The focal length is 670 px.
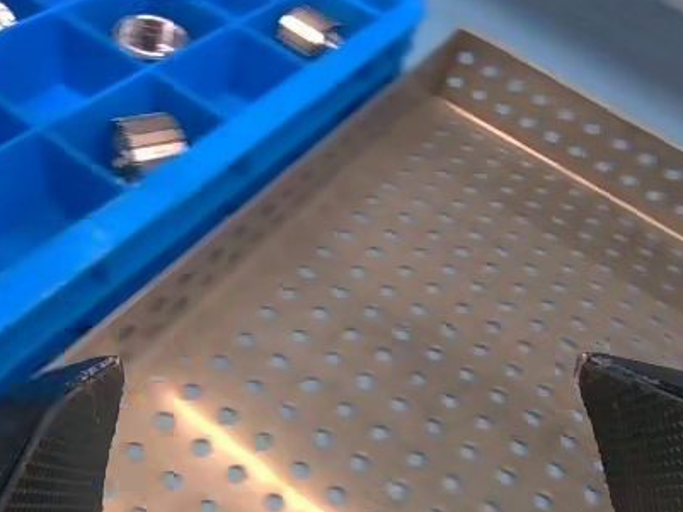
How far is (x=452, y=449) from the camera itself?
25.8cm

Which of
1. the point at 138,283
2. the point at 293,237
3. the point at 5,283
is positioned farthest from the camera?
the point at 293,237

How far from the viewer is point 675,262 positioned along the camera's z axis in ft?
1.223

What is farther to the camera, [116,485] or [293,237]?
[293,237]

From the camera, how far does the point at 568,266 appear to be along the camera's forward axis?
34.8 cm

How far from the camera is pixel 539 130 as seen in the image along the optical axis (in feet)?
1.290

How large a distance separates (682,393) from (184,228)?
0.194m

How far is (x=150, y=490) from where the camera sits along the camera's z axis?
0.210 meters

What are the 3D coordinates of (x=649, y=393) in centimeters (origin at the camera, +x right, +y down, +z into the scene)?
(3.9, 1.8, 8.8)

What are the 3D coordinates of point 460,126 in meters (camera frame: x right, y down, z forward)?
(0.066, -0.073, 0.395)

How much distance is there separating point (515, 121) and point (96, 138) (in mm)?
234

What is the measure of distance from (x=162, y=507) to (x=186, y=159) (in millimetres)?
123

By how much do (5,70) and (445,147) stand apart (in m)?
0.223

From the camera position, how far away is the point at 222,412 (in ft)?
0.778

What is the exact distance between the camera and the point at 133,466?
8.39 inches

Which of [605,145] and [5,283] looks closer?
[5,283]

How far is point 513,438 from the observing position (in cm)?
27.0

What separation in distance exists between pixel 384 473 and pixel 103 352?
0.108 metres

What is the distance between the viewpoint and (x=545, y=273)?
34.0 cm

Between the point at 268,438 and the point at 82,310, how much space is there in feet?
0.260

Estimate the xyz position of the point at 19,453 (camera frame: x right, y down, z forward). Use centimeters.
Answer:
(-3.3, 2.0, 6.5)

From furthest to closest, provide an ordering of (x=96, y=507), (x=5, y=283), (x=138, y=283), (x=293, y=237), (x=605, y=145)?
1. (x=605, y=145)
2. (x=293, y=237)
3. (x=138, y=283)
4. (x=5, y=283)
5. (x=96, y=507)

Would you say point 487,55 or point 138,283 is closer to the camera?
point 138,283
